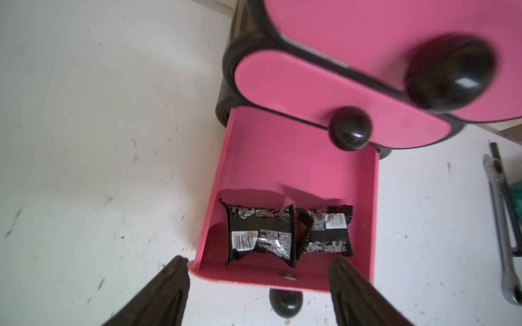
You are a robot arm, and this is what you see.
Q1. With the camera at the origin and axes x right, y down, z forward, what are the coordinates of the barcode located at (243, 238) in millimetres?
A1. (-14, 61, 153)

Q2. Roughly where is the DRYCAKE packet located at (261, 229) relative to the camera, in millimetres? Use x right, y down, z forward for the axes and give x, y, z.
A2. (2, 54, 157)

